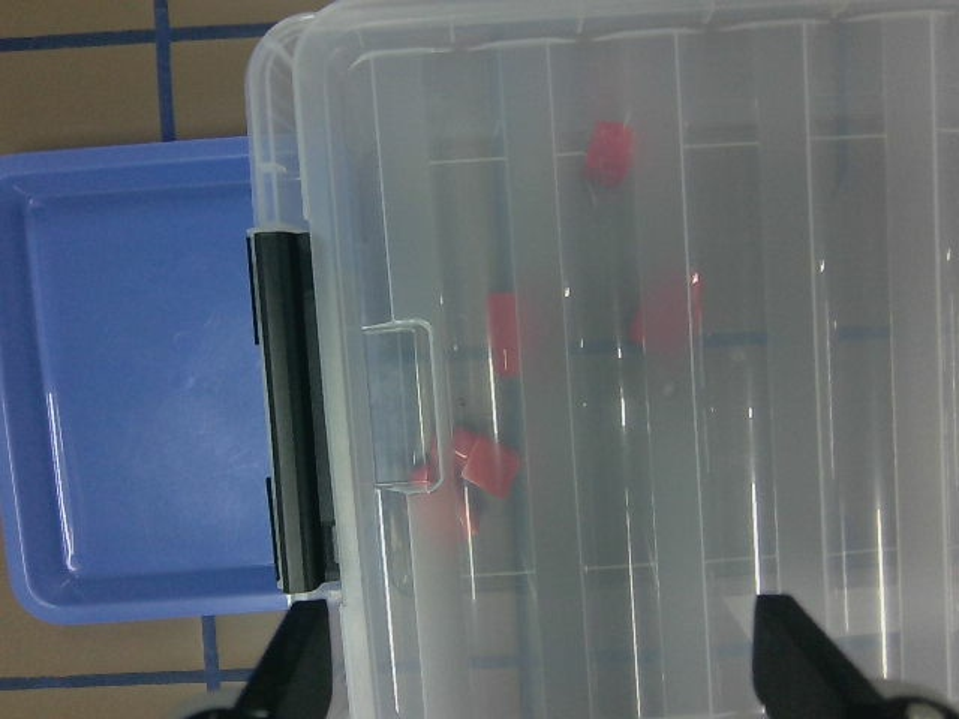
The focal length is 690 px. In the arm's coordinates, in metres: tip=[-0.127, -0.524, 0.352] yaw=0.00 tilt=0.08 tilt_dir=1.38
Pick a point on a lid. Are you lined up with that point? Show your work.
Lid: at (135, 468)
Going straight down, the gripper lands at: (497, 425)
Error right in the picture ≈ -0.266 m
Error up in the picture ≈ -0.026 m
Picture right, in the arm's axes = (cos(yaw), sin(yaw)) = (cos(0.00), sin(0.00)) = (1.000, 0.000)
Picture up, in the arm's axes = (-sin(yaw), cos(yaw)) = (0.000, 1.000)
Move = error right × picture right + error up × picture up = -0.266 × (1.000, 0.000) + (-0.026) × (0.000, 1.000) = (-0.266, -0.026) m
New position = tip + move = (-0.127, -0.524) + (-0.266, -0.026) = (-0.393, -0.550) m
Length of the move = √((-0.266)² + (-0.026)²) = 0.267 m
Lined up (within 0.02 m)? 0.267 ≥ 0.02, so no
